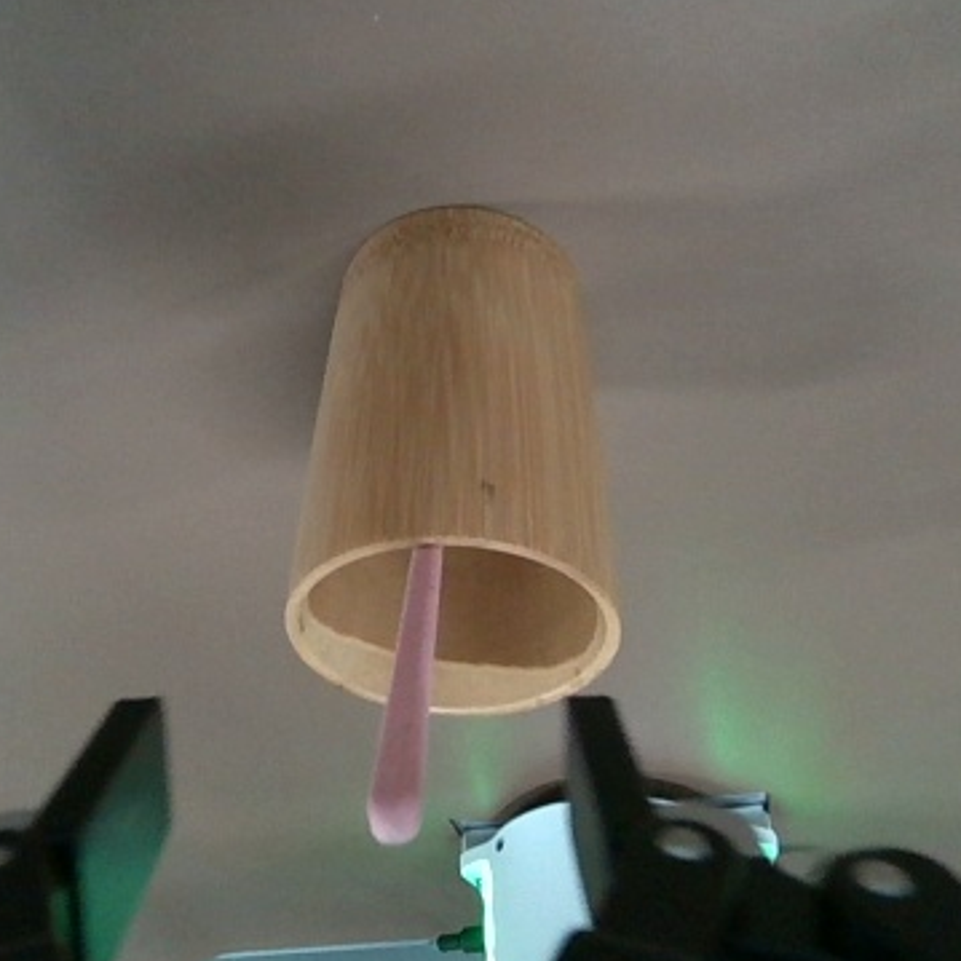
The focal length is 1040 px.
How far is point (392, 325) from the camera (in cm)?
29.4
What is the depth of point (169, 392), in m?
0.385
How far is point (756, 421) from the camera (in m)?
0.384
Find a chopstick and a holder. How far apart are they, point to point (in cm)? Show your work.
Chopstick: pixel (405, 697), depth ≈ 19.6 cm
Holder: pixel (456, 472), depth ≈ 24.9 cm
Offset in the image plane ≈ 3.8 cm
Depth offset = 24.9 − 19.6 = 5.3 cm
Straight-line distance = √(offset in the image plane² + depth offset²) = √(3.8² + 5.3²) = 6.5 cm
